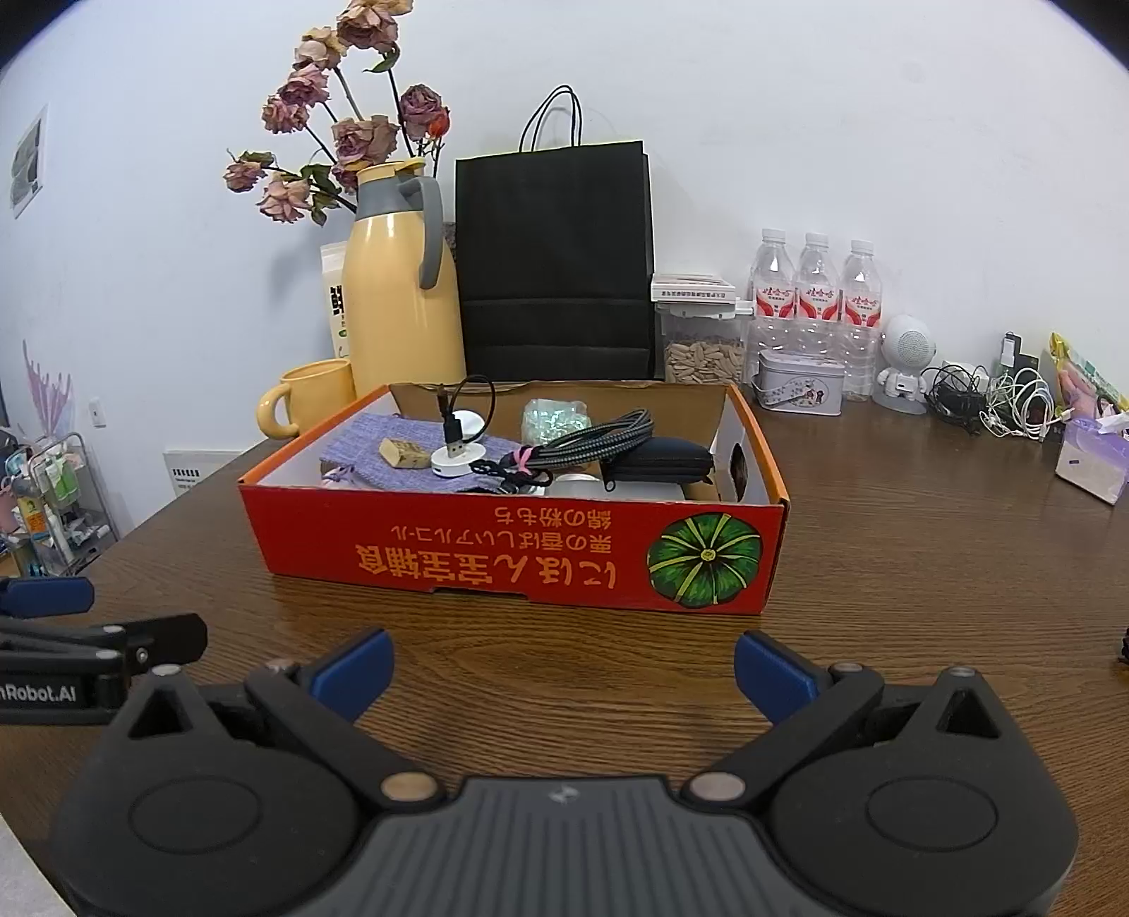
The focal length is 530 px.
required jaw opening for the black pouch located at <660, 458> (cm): 2.8
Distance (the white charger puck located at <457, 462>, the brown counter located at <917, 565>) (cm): 33.2
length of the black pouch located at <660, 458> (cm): 6.8
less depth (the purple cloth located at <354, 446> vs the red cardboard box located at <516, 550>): red cardboard box
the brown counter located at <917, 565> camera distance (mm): 305
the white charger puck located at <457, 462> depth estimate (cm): 35.7
